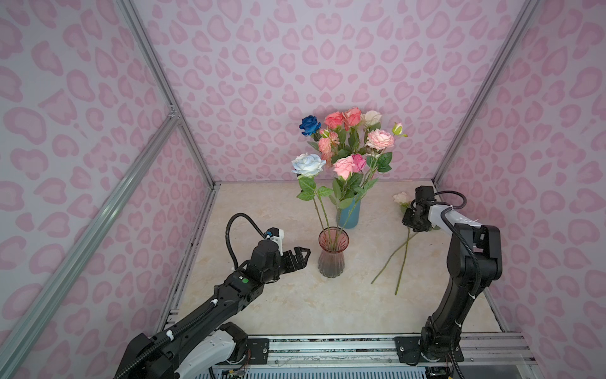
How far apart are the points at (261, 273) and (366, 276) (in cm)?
46.2
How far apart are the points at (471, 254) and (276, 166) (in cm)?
91.7
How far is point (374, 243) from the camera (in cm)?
99.7
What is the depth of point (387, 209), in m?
1.115
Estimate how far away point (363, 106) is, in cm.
96.9
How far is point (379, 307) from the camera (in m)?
0.839
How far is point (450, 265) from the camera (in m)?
0.575
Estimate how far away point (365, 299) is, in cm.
85.6
